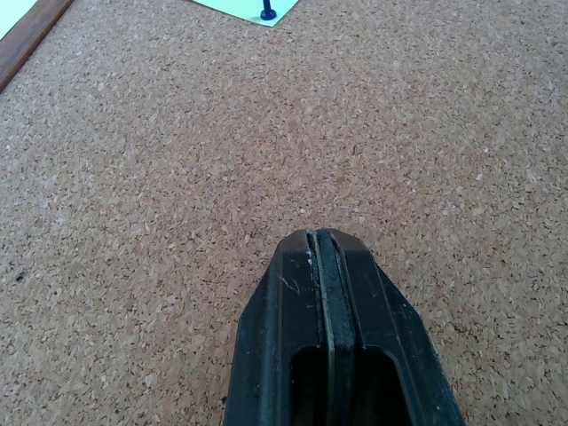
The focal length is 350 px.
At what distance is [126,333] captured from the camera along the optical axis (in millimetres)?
99

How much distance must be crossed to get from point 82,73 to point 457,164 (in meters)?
0.16

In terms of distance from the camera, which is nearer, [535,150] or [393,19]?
[535,150]

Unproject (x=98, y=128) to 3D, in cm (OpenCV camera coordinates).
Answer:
(-7.5, -3.5, 14.0)

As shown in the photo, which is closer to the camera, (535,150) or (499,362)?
(499,362)

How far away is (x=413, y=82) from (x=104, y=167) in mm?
125

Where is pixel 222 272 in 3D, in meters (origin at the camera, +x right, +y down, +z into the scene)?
(-0.019, 0.018, 0.106)

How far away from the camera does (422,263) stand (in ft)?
0.34

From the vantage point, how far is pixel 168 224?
11.6 cm

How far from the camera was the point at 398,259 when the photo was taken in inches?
4.13

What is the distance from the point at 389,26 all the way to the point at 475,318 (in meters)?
0.13

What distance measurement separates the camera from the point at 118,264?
0.11m

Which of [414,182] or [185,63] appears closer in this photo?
[414,182]

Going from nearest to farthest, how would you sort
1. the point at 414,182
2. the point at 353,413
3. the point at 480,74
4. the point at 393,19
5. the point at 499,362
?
the point at 353,413 → the point at 499,362 → the point at 414,182 → the point at 480,74 → the point at 393,19

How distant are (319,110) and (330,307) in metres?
0.09

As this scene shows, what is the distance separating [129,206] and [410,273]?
0.310 feet

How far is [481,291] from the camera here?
0.323 feet

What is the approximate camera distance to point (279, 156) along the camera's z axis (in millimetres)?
127

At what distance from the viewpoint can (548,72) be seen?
0.451 ft

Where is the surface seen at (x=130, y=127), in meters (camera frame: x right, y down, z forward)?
(-0.061, -0.035, 0.139)

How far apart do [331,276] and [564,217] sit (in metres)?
0.09

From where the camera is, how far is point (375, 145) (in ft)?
0.41

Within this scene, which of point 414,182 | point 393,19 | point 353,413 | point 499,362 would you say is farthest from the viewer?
point 393,19
